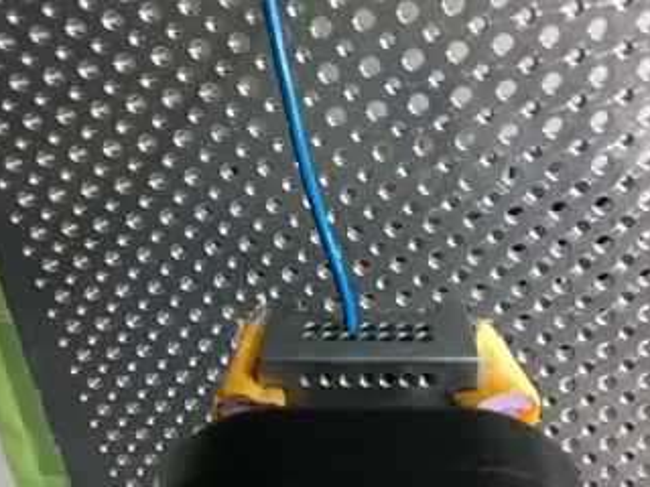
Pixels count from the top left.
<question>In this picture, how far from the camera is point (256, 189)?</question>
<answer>Maybe 32.3 cm.</answer>
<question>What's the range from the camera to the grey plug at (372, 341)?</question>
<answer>The grey plug at (372, 341) sits about 11.7 cm away.</answer>
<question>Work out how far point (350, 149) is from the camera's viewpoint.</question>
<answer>Depth: 30.1 cm.</answer>
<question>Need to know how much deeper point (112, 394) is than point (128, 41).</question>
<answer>Close to 8.6 cm.</answer>
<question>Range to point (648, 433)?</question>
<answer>Point (648, 433) sits about 32.6 cm away.</answer>
